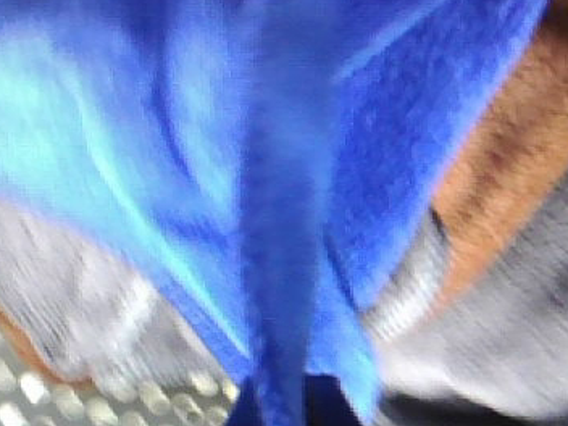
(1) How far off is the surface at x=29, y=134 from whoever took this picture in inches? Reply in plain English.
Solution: The camera is separated from the surface at x=29, y=134 by 6.3 in.
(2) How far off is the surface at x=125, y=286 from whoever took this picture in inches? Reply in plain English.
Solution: The camera is separated from the surface at x=125, y=286 by 7.9 in.
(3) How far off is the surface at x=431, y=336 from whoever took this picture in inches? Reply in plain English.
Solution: The camera is separated from the surface at x=431, y=336 by 6.8 in.
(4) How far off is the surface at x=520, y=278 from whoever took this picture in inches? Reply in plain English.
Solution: The camera is separated from the surface at x=520, y=278 by 6.4 in.
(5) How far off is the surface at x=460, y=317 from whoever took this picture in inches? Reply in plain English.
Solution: The camera is separated from the surface at x=460, y=317 by 6.6 in.
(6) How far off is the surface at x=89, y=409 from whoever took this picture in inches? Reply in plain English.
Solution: The camera is separated from the surface at x=89, y=409 by 8.7 in.
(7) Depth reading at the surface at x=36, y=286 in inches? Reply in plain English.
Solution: From the lens, the surface at x=36, y=286 is about 8.0 in away.
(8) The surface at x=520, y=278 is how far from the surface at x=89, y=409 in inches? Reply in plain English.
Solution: Straight-line distance, the surface at x=89, y=409 to the surface at x=520, y=278: 4.9 in.
